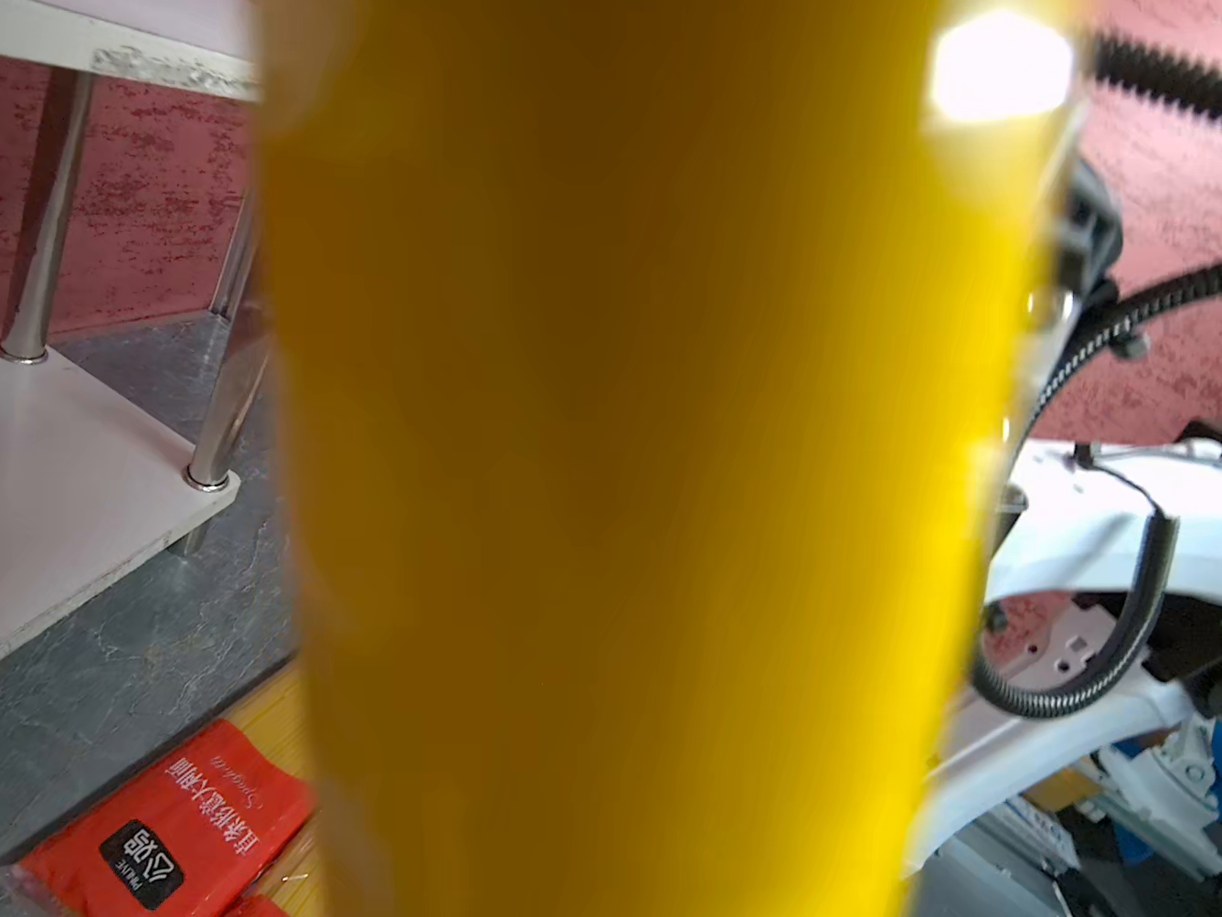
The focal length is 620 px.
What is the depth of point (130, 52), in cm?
20.3
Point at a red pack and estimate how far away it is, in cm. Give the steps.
Pixel: (138, 875)
Edge pixels: (113, 794), (232, 903)
Size in pixels = √((232 - 113)² + (903 - 794)²) = 161 px
Actual size ≈ 8.1 cm
Distance = focal length × actual size / size in pixels = 620 × 8.1 / 161 = 31.2 cm
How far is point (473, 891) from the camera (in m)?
0.077
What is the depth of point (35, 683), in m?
0.361
